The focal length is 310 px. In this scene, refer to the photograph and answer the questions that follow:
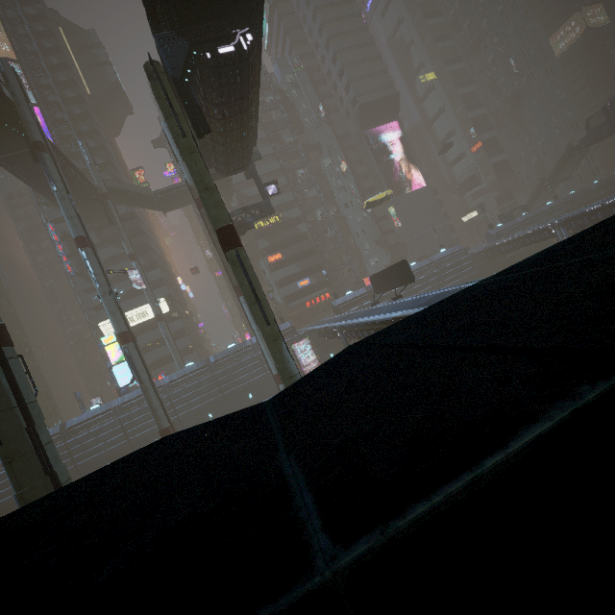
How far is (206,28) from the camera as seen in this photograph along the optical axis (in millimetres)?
14781

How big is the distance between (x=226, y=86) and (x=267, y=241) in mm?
34953

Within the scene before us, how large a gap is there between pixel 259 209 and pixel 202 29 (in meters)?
16.7

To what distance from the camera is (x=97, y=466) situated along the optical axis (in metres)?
36.2

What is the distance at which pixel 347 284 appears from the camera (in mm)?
57625

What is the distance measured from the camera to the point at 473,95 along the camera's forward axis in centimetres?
7312

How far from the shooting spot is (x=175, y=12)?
13961 millimetres

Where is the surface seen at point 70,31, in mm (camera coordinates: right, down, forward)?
(-42560, -49639, 55250)

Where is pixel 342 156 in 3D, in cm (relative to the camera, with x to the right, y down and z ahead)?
(685, -2955, 6003)

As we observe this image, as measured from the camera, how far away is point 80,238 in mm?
26359

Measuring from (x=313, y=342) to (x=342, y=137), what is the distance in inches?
1760

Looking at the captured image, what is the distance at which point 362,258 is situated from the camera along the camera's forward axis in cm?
5875

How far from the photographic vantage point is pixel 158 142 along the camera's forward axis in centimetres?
5969

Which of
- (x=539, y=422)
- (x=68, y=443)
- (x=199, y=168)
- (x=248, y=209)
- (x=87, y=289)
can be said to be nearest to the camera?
(x=539, y=422)

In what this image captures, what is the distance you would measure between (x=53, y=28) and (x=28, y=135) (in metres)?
45.2

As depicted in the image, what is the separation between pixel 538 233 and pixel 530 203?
31.9 m

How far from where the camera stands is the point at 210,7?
1441 centimetres

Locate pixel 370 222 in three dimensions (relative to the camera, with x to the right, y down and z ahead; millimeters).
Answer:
(12243, -16542, 59812)

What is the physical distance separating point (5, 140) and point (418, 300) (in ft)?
133

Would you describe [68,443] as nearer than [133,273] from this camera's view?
Yes

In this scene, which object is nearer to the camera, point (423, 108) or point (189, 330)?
point (189, 330)

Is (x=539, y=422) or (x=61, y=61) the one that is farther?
(x=61, y=61)

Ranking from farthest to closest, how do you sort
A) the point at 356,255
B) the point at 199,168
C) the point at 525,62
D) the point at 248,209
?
the point at 525,62, the point at 356,255, the point at 248,209, the point at 199,168
